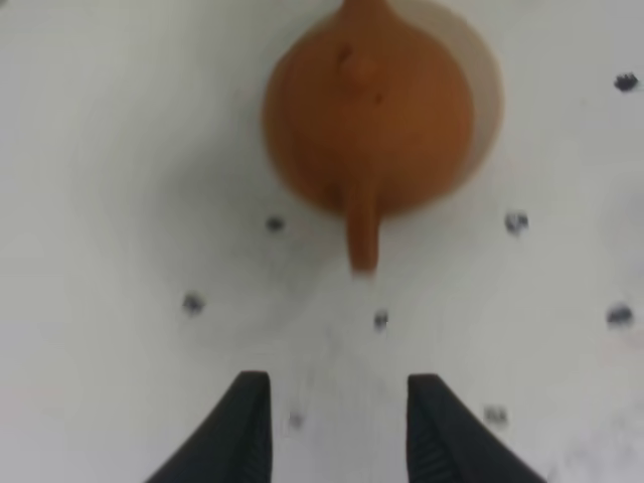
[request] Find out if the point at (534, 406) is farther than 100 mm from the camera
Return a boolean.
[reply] true
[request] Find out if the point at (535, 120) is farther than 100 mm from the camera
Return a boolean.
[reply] true
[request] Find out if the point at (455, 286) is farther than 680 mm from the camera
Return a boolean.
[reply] false
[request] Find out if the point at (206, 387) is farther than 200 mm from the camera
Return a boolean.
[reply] true
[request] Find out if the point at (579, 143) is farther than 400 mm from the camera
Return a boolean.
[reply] false
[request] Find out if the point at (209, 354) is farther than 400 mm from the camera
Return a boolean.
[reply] false
